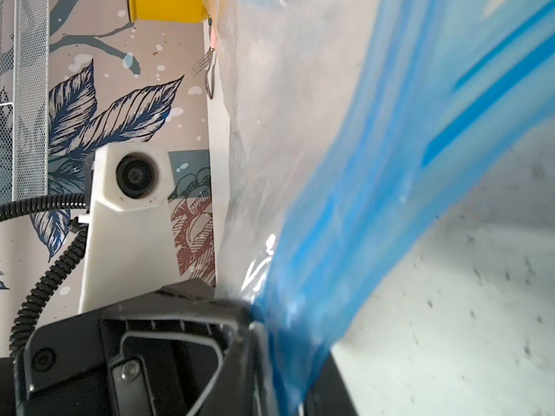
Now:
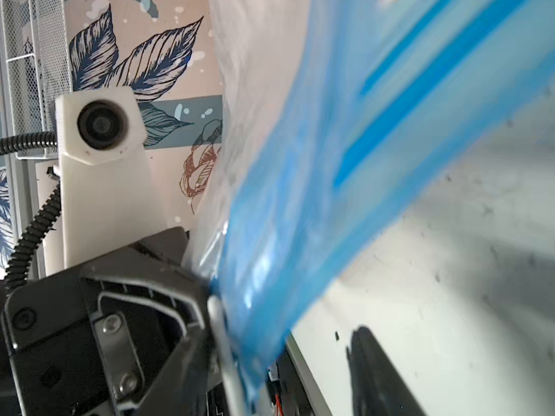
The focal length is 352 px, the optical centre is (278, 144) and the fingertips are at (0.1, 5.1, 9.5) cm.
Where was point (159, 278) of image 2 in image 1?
[193, 308]
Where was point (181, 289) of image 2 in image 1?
[220, 314]
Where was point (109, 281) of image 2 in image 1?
[136, 320]
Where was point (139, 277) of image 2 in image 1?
[170, 311]
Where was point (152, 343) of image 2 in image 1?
[168, 394]
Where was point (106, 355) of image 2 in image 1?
[121, 405]
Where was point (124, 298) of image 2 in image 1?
[151, 336]
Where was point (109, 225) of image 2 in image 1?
[120, 273]
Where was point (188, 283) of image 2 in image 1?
[227, 309]
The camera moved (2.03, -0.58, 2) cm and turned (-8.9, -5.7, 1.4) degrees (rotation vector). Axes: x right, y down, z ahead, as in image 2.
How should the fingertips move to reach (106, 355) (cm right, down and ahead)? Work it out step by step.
In image 1: (121, 405)
Lens distortion: small
Corrected for the turn = (121, 405) rotated by (8.9, 5.7, -1.4) degrees = (178, 324)
Shift in x = 178 − 106 = 72 px
Pixels from centre = 178 − 278 = -100 px
Depth = (focal length × move right − pixels from centre × move ahead) ÷ shift = (352 × 2.03 − (-100) × 2) ÷ 72 = (714.56 − (-200)) ÷ 72 = 914.56 ÷ 72 = 12.7 cm
Right of the camera ≈ -6.2 cm
Down from the camera ≈ 7.1 cm
From the fingertips = (right, down, depth) − fingertips = (-6.2, 7.1, 12.7) − (0.1, 5.1, 9.5) = (-6.3, 2.0, 3.2) cm
Between the fingers? no
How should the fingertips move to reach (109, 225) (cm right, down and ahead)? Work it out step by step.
In image 1: (120, 273)
Lens distortion: small
Corrected for the turn = (120, 273) rotated by (8.9, 5.7, -1.4) degrees = (168, 213)
Shift in x = 168 − 109 = 59 px
Pixels from centre = 168 − 278 = -110 px
Depth = (focal length × move right − pixels from centre × move ahead) ÷ shift = (352 × 2.03 − (-110) × 2) ÷ 59 = (714.56 − (-220)) ÷ 59 = 934.56 ÷ 59 = 15.8 cm
Right of the camera ≈ -7.6 cm
Down from the camera ≈ 3.4 cm
From the fingertips = (right, down, depth) − fingertips = (-7.6, 3.4, 15.8) − (0.1, 5.1, 9.5) = (-7.7, -1.7, 6.3) cm
Between the fingers? no
